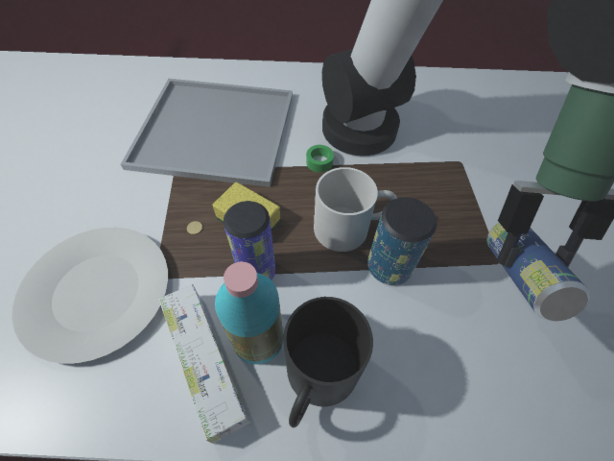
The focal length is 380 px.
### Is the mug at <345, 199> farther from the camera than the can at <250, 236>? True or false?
true

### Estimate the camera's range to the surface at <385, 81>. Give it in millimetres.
567 mm

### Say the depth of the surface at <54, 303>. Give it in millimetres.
513 mm

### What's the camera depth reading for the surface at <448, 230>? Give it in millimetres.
591 mm

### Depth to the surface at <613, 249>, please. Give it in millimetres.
578 mm

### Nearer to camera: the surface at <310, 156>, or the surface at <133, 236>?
the surface at <133, 236>

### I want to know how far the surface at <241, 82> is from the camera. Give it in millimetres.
791 mm

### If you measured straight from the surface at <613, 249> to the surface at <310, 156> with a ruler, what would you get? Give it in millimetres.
489 mm

